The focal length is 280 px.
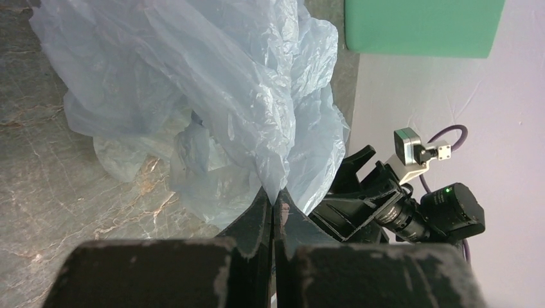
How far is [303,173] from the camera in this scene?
164mm

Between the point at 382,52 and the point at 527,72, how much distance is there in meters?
0.321

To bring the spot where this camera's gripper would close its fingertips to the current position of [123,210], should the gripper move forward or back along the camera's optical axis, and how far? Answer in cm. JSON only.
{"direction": "forward", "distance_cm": 6.2}

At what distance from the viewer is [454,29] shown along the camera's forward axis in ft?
1.568

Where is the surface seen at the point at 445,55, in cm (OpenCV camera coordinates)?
(31.9, -18.9, 52.3)

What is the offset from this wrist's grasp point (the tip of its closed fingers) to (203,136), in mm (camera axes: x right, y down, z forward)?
(-38, -29, 3)

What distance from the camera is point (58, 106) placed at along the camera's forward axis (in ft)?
0.537

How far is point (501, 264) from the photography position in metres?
0.675

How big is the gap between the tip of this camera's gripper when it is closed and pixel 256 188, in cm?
0.9

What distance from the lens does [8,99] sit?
0.144m

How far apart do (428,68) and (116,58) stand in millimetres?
723

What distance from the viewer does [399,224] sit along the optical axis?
15.64 inches

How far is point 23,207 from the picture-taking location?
0.157 meters

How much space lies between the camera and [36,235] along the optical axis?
0.164 metres

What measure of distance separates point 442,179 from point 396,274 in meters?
0.790

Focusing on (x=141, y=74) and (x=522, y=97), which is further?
(x=522, y=97)

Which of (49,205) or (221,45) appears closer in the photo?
(221,45)

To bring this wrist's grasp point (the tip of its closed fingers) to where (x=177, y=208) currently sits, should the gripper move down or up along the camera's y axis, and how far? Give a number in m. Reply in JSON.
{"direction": "down", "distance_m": 0.031}

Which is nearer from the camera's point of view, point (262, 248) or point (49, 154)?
point (262, 248)

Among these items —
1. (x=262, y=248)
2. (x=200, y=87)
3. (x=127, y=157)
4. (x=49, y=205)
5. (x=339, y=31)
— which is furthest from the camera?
(x=339, y=31)

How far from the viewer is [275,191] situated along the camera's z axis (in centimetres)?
12.5

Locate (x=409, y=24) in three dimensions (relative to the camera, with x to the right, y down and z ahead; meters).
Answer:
(0.244, -0.243, 0.509)

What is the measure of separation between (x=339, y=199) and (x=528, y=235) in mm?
590

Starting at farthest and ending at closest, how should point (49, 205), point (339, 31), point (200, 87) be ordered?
point (339, 31) > point (49, 205) > point (200, 87)

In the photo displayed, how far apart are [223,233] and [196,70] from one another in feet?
0.244

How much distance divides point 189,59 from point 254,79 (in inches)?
1.19

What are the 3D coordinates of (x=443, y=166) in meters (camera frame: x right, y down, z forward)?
(0.423, 0.029, 0.699)
